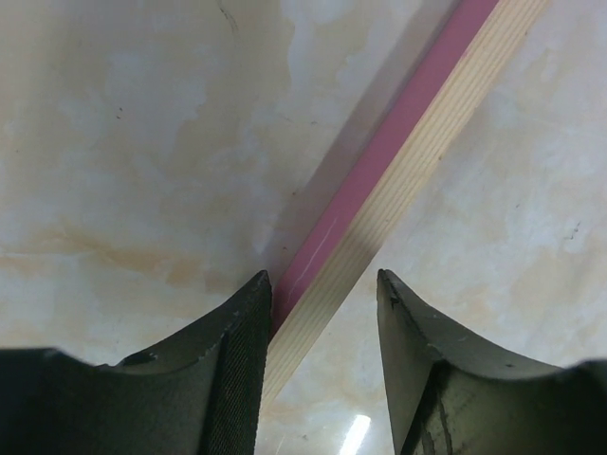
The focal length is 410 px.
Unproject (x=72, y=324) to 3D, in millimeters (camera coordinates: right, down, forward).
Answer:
(-78, 33, 141)

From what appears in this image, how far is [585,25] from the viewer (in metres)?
0.147

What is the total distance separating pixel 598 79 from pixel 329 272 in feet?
0.446

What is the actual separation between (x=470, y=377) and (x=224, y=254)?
10.7 centimetres

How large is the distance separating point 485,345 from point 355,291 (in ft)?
0.291

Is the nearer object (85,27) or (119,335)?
(85,27)

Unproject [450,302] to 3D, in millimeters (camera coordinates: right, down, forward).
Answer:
(67, 34, 183)

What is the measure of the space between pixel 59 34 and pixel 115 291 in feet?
0.257

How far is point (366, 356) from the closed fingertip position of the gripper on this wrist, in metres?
0.055

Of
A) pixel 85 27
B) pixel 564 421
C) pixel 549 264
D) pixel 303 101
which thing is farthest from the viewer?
pixel 549 264

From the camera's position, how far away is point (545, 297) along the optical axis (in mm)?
200

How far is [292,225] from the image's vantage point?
0.485 ft

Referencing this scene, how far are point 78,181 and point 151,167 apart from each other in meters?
0.021

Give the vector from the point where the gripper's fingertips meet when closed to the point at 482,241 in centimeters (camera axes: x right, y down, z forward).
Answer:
(7.0, -1.3, 2.5)

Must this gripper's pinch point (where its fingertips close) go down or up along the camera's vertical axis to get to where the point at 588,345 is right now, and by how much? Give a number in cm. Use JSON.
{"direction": "down", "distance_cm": 4.9}

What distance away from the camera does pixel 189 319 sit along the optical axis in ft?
0.498

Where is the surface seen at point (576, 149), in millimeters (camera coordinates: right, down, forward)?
(117, -34, 168)

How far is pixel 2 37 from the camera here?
107mm

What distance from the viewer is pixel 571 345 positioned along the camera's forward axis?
221 mm

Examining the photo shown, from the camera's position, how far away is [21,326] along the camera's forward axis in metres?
0.137

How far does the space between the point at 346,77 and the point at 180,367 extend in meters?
0.103

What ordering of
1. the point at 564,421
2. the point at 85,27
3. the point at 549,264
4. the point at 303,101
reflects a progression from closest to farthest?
the point at 564,421
the point at 85,27
the point at 303,101
the point at 549,264

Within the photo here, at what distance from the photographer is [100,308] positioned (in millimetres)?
141

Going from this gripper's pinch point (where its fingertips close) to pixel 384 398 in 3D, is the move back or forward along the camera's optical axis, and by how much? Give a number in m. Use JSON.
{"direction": "forward", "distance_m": 0.047}

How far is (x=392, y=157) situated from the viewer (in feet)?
0.404

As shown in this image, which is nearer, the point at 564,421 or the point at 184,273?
the point at 564,421
